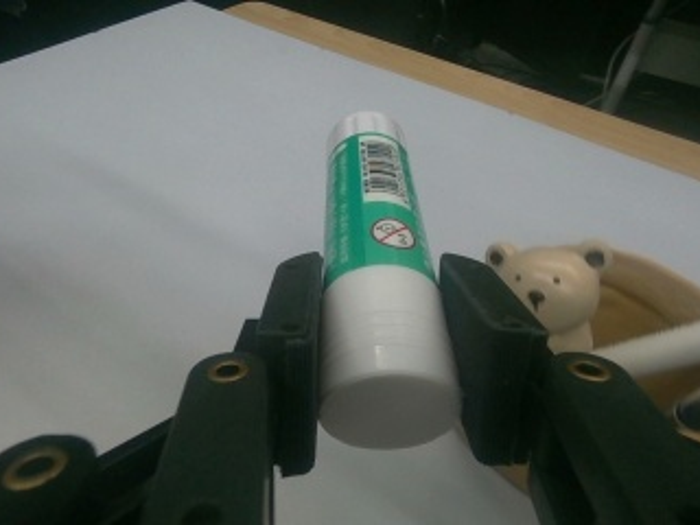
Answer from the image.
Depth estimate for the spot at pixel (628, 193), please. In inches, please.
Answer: The spot at pixel (628, 193) sits about 13.1 inches away.
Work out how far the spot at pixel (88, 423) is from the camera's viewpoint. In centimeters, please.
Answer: About 19.8 centimeters.
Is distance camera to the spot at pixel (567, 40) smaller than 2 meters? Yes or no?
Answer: Yes.
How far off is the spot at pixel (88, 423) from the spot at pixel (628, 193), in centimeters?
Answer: Around 35.3 centimeters.
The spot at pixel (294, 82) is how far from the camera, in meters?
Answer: The camera is 0.421 meters from the spot at pixel (294, 82).
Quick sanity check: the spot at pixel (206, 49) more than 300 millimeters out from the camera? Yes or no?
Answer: Yes.
